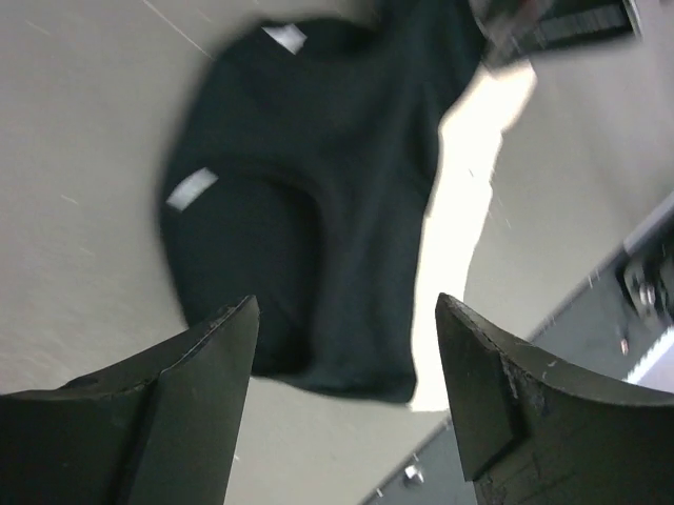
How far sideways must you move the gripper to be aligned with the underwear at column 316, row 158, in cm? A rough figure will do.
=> Looks like 2 centimetres to the left.
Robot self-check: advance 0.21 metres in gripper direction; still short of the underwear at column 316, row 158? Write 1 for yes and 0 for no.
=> 0
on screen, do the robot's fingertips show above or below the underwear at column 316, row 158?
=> In the picture, the robot's fingertips are below the underwear at column 316, row 158.
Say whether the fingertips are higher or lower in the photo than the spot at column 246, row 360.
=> In the photo, the fingertips appear higher than the spot at column 246, row 360.
